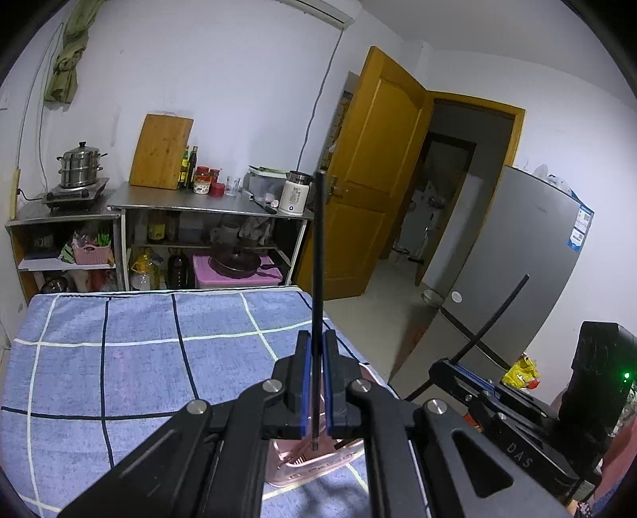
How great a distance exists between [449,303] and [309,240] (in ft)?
3.159

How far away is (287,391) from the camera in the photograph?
0.077m

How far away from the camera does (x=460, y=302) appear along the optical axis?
1.008 meters

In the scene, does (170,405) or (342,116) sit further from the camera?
(342,116)

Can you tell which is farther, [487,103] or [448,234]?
[448,234]

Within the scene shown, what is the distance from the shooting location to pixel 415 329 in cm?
205.1

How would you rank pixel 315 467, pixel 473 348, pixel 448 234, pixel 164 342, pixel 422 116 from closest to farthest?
pixel 315 467 → pixel 164 342 → pixel 473 348 → pixel 422 116 → pixel 448 234

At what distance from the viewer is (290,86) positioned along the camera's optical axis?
1.283m

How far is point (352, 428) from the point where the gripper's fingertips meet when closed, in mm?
67

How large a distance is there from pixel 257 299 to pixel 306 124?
1.447m

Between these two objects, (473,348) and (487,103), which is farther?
(487,103)

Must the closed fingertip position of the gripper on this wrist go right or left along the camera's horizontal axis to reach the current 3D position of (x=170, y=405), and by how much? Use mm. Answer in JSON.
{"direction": "left", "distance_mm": 217}

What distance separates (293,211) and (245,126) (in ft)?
2.198

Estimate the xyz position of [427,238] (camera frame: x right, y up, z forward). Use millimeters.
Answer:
(1860, 580, 3714)

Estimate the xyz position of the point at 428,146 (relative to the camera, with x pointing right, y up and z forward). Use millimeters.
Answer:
(1594, 1789, 2835)

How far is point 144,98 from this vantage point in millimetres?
868

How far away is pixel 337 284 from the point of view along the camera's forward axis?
2.018m

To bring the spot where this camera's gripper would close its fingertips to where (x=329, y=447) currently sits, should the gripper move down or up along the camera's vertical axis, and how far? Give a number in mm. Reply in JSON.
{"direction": "down", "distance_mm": 167}

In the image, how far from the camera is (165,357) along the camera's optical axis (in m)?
0.355

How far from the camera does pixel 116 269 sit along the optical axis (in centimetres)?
91.7

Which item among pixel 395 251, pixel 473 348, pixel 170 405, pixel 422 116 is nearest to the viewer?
pixel 170 405

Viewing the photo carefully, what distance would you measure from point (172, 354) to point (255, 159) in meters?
1.425

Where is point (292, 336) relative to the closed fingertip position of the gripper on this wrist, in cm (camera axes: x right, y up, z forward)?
(-4.7, -10.1, 38.8)

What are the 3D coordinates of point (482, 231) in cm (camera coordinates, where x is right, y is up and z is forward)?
(75.0, 18.8, 89.9)

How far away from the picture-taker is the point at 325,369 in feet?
0.293

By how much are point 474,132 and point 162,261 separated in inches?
135.13

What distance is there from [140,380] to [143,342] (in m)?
0.088
